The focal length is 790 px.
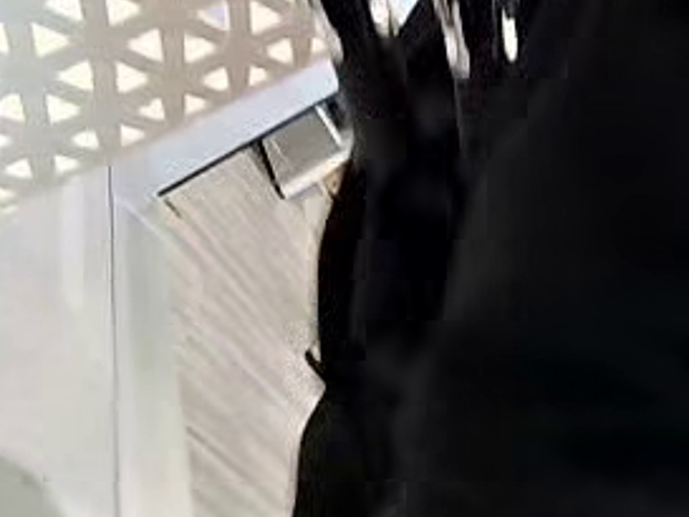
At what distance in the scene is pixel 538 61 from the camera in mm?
103

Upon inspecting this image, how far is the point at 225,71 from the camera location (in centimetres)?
23.2

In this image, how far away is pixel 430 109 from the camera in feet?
0.492

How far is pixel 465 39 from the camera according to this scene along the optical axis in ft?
0.451

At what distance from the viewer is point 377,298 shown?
0.510 ft

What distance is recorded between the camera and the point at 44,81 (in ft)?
0.732

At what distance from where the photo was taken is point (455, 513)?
102 mm

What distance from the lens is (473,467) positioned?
0.100 m

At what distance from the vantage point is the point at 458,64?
0.469 feet
